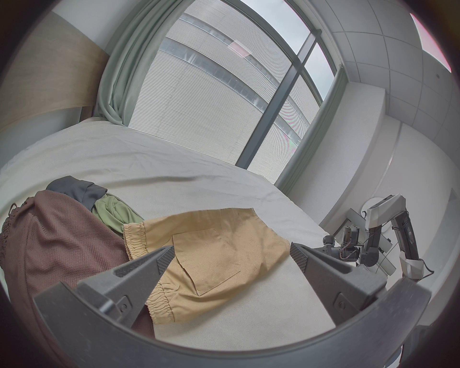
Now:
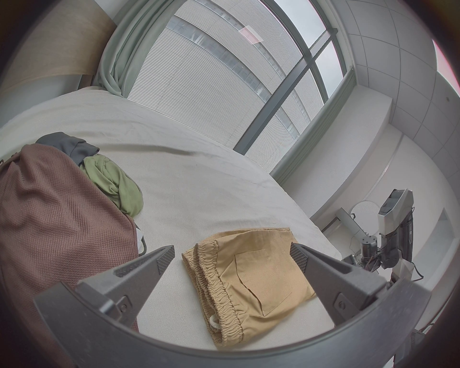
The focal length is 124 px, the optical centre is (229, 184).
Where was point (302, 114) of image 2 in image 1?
[300, 119]
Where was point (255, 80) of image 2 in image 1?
[250, 92]
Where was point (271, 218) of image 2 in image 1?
[276, 233]
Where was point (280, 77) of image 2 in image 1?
[274, 86]
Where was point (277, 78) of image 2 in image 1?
[271, 87]
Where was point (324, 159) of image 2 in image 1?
[328, 161]
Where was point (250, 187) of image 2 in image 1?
[255, 203]
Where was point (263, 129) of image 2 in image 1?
[264, 140]
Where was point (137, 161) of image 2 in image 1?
[143, 195]
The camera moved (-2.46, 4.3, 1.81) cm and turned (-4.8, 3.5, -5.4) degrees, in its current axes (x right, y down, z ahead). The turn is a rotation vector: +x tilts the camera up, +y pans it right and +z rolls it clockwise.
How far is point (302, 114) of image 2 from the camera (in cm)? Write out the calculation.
Match in image 1: (300, 119)
Lens distortion: too large to triangulate
Estimated depth ≈ 147.9 cm
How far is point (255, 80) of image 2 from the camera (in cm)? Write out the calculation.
Match in image 1: (250, 92)
Lens distortion: too large to triangulate
Estimated depth ≈ 105.0 cm
